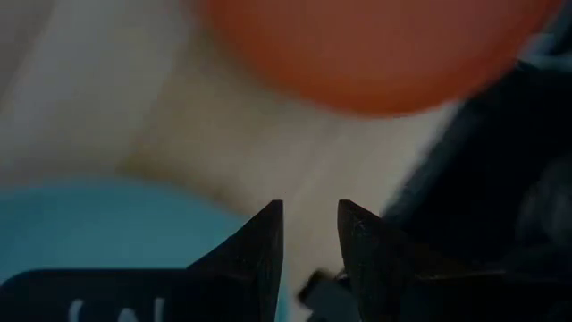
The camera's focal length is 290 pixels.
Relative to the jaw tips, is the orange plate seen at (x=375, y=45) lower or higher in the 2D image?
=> Higher
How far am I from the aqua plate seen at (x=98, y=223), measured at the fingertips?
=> About 10.3 centimetres
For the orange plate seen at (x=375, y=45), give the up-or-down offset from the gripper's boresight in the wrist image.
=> Up 6.2 centimetres
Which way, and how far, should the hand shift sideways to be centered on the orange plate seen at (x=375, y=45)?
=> Right 3.2 centimetres
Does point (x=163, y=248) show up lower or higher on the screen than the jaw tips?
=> Lower
